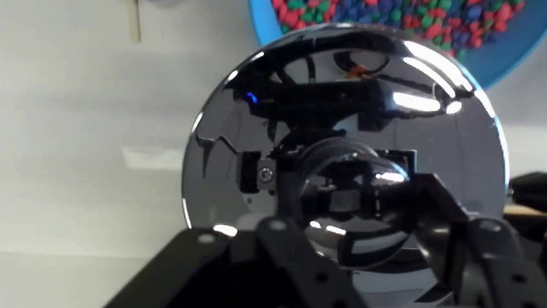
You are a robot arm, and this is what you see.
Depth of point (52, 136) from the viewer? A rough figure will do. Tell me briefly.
The photo places point (52, 136) at a depth of 40 centimetres.

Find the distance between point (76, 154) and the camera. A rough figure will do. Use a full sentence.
Relative to the camera, point (76, 154) sits at a depth of 41 centimetres.

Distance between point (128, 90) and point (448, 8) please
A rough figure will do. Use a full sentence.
A string stretched from point (128, 90) to point (448, 8) would measure 24 centimetres.

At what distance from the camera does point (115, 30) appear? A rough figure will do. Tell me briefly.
Point (115, 30) is at a depth of 33 centimetres.

